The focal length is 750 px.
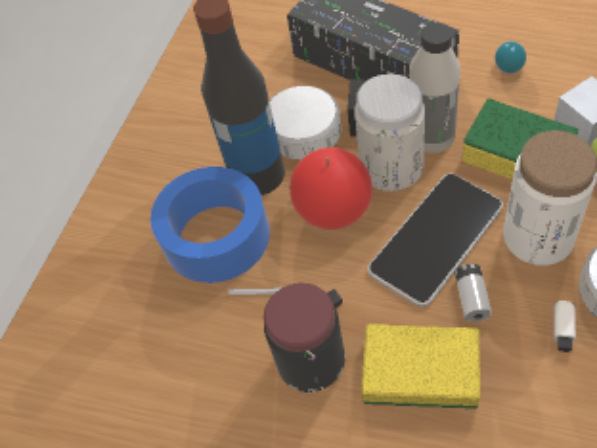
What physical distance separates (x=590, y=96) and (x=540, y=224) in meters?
0.200

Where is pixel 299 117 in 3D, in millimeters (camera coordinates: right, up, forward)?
(2, 117, 827)

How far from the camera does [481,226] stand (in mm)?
751

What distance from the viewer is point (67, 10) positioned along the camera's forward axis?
219.6cm

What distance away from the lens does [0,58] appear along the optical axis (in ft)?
6.931

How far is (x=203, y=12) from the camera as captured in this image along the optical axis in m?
0.641

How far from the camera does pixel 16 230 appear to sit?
1783 mm

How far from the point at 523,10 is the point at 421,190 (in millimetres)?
316

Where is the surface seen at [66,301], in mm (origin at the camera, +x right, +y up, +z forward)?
(-226, -76, 774)

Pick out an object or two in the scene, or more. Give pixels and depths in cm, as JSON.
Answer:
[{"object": "box", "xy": [356, 33], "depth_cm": 84.6}, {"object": "jar", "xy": [305, 337], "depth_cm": 60.6}, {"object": "can", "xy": [305, 121], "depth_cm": 82.3}, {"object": "cube", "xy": [590, 110], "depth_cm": 76.6}]

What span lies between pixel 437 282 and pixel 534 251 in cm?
9.9

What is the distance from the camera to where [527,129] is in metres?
0.778

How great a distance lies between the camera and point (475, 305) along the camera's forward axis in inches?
26.94

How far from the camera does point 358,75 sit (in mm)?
879
